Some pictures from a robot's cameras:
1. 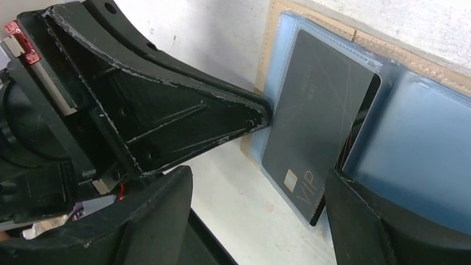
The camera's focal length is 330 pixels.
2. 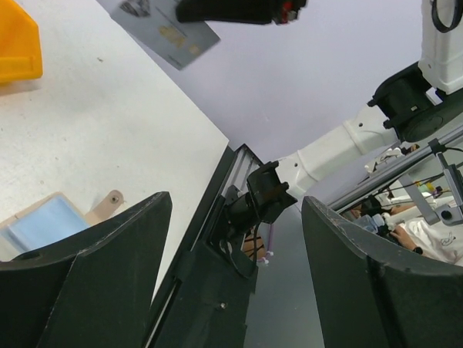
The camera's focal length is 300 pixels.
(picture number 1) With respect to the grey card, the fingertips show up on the left side of the frame.
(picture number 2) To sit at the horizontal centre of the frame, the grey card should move right.
